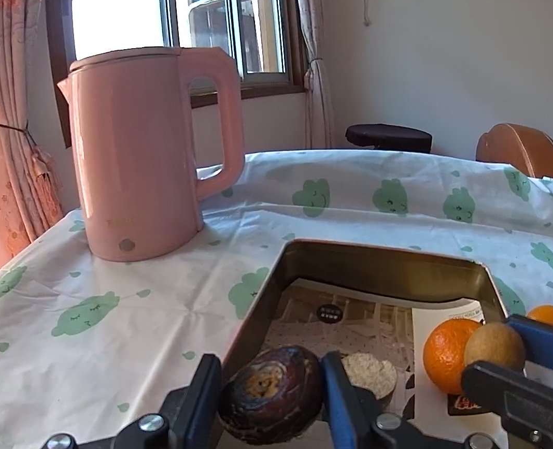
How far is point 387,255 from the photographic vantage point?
8.44 inches

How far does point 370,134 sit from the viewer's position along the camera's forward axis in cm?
193.8

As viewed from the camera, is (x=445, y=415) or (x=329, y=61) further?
(x=329, y=61)

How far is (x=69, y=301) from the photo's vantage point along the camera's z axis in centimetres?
24.3

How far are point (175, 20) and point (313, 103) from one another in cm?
127.4

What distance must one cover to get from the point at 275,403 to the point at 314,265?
0.15 metres

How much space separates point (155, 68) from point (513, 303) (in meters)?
0.38

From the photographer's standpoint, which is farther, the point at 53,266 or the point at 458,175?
the point at 458,175

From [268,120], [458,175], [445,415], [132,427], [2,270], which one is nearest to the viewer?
[132,427]

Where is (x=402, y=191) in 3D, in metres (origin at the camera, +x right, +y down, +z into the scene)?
(0.155, -0.045, 0.370)

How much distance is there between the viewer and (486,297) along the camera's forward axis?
0.18 m

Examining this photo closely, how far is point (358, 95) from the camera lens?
7.742 feet

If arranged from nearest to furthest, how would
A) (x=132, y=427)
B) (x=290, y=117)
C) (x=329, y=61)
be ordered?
1. (x=132, y=427)
2. (x=290, y=117)
3. (x=329, y=61)

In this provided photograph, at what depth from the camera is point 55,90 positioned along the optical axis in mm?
747

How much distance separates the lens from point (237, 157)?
0.34 m

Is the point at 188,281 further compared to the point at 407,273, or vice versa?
the point at 188,281

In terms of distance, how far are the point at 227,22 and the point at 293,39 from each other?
653 millimetres

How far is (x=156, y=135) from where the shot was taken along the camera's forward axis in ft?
0.93

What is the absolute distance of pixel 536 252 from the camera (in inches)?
11.31

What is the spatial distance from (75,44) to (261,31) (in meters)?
1.40

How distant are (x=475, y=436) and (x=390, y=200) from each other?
1.105 feet

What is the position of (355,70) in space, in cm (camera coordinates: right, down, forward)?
(62.1, -126.4, 228.5)

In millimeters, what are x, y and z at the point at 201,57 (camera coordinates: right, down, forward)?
(-73, -173, 285)
